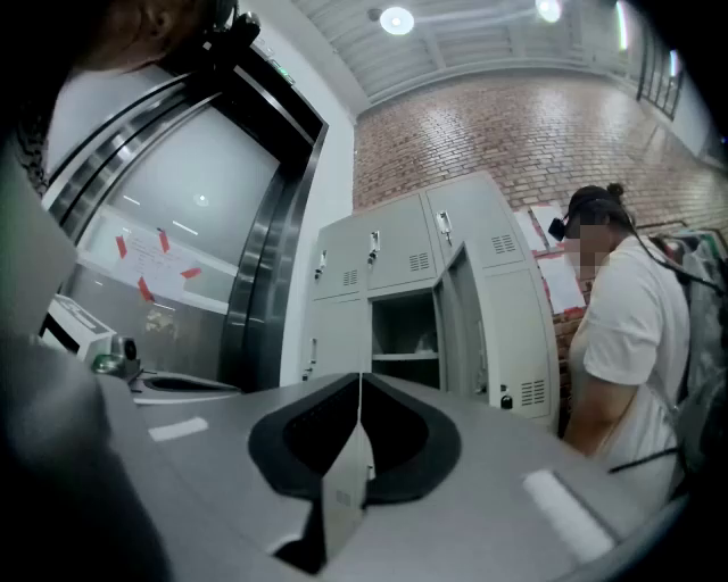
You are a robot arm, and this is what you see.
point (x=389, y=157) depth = 152.8 cm
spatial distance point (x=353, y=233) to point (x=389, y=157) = 136.3 cm
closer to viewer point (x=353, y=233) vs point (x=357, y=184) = Point (x=353, y=233)
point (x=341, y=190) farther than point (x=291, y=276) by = 63.8 cm
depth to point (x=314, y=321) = 73.4 cm
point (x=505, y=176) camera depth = 90.3 cm
